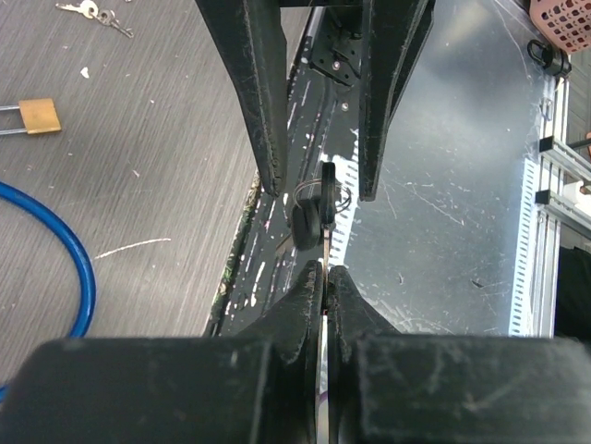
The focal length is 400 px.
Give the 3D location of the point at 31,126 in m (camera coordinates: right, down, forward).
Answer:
(-0.230, -0.084, 0.367)

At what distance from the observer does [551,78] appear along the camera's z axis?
0.79 meters

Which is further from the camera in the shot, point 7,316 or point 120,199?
point 120,199

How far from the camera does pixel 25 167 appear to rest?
369mm

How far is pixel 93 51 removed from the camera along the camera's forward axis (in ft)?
1.34

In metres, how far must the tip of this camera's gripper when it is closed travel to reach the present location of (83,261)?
0.30

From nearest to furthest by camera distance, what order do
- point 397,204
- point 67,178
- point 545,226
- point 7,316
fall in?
point 7,316
point 67,178
point 397,204
point 545,226

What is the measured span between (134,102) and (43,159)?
3.93 inches

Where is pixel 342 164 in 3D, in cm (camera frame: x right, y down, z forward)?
(6.2, -7.5, 51.9)

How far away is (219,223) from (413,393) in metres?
0.42

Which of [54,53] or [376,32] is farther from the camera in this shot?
[54,53]

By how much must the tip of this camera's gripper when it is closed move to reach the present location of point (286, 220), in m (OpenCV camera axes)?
(-0.019, -0.020, 0.323)

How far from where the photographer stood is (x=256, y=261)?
450mm

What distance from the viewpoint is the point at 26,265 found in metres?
0.36

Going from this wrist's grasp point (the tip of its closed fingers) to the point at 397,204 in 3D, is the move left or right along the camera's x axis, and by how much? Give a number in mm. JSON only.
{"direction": "right", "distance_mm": 134}

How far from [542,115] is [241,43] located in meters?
0.83

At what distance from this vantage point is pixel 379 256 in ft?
1.72

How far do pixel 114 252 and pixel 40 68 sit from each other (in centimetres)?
18.2

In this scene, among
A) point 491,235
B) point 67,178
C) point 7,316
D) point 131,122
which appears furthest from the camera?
point 491,235

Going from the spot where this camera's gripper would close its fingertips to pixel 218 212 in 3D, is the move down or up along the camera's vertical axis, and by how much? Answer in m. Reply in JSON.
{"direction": "up", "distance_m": 0.029}

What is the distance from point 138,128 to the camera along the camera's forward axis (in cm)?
41.6

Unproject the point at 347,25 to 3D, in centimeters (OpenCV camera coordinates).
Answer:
(7.2, -26.7, 53.9)

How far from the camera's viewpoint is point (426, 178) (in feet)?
1.92

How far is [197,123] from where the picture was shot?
1.455 ft

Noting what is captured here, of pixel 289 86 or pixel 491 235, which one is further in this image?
pixel 491 235

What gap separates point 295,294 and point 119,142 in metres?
0.36

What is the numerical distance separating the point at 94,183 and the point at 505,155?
2.093 ft
